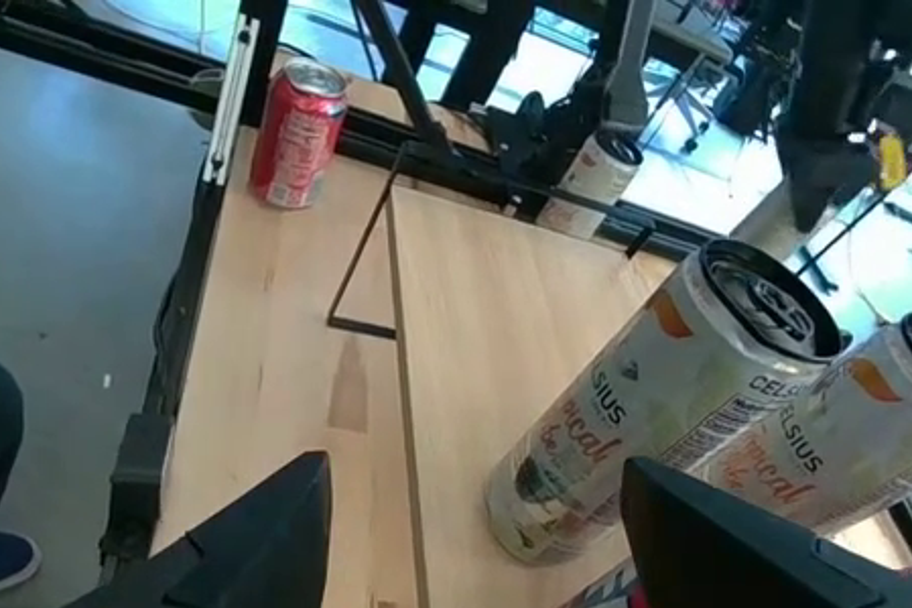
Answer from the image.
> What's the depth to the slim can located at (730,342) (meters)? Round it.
0.20 meters
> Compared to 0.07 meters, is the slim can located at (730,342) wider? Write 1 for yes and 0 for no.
0
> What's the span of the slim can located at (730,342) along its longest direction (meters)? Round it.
0.16 meters
